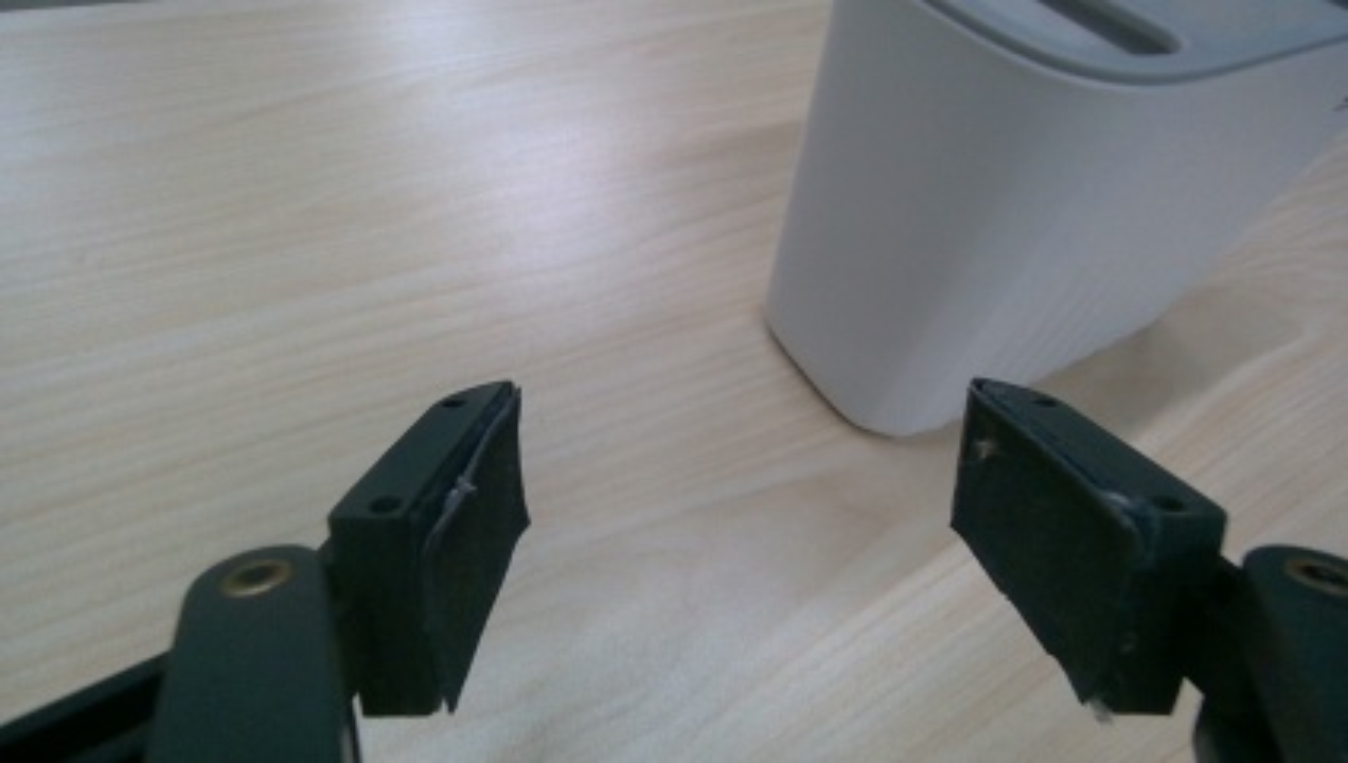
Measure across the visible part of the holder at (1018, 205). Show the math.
Real span: about 13.9 cm
Opposite edges: (786, 217), (1257, 217)
Span in the image = 1257 - 786 = 471 px
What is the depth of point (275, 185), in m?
0.24
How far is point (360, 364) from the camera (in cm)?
19.8
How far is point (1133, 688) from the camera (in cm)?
7.0
